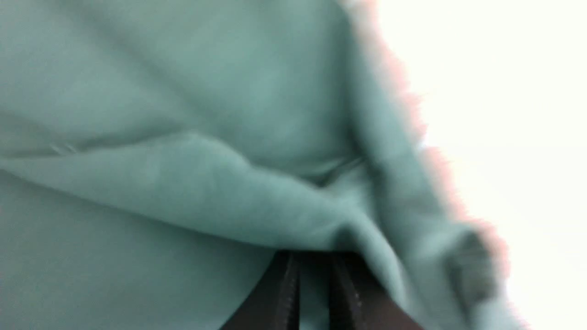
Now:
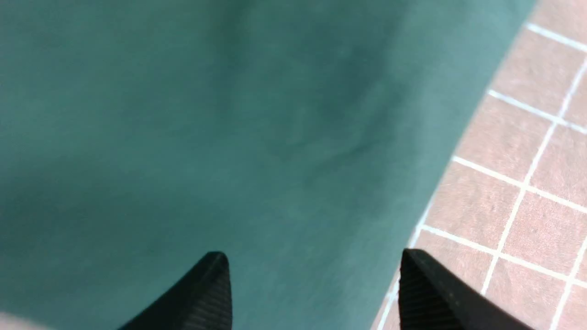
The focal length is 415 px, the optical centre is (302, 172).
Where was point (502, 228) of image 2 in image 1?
out of view
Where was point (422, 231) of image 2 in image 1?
out of view
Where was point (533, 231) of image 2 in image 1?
out of view
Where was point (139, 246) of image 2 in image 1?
out of view
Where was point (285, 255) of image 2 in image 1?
out of view
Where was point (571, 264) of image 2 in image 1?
out of view
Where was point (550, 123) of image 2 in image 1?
out of view
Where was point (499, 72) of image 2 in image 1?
out of view
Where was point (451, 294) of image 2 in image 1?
on the gripper
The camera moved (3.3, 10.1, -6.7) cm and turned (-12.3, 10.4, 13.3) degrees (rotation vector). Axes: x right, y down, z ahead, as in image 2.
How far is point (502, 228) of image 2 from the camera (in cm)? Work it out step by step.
Same point in image 1: out of view, so can't triangulate
Depth by eye ≈ 22.4 cm
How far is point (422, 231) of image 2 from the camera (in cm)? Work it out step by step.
Same point in image 1: out of view, so can't triangulate
Depth by eye ≈ 21.8 cm
